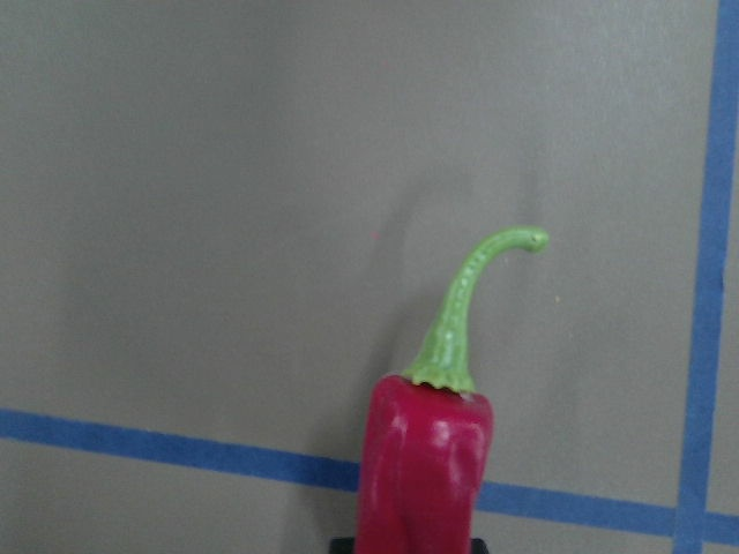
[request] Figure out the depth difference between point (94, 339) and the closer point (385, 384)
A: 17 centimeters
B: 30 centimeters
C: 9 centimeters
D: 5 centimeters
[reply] D
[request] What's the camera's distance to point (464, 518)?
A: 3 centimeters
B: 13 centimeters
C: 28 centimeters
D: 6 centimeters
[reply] B
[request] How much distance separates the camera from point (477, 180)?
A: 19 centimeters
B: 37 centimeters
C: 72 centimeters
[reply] A
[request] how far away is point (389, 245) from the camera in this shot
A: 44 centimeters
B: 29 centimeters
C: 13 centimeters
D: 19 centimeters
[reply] D
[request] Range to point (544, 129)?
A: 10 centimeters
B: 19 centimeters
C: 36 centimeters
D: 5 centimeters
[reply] B
